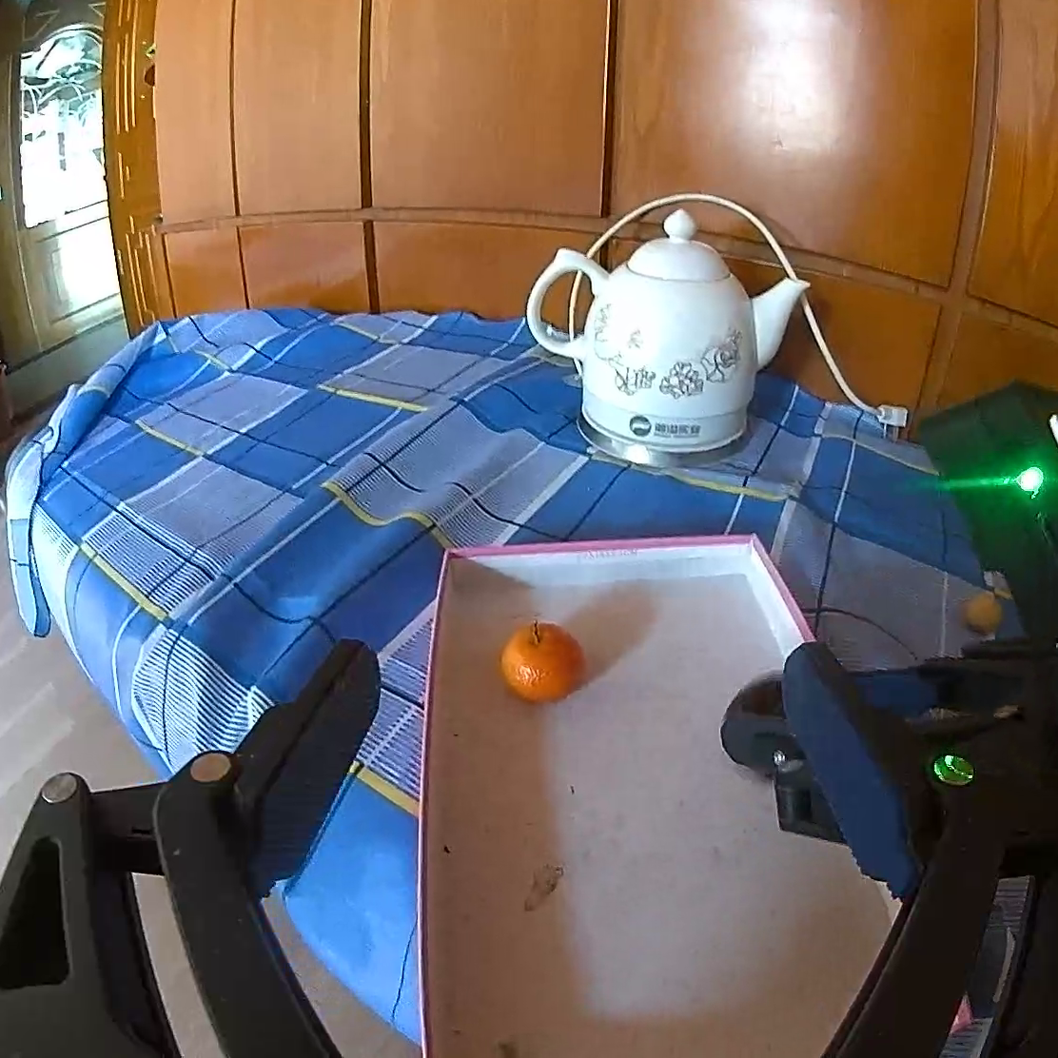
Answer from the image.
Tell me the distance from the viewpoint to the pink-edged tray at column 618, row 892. 19.3 centimetres
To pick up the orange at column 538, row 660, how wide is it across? 3.9 centimetres
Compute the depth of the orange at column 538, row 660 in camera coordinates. 26.1 centimetres
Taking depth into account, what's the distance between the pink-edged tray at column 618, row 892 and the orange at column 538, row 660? 11.2 centimetres
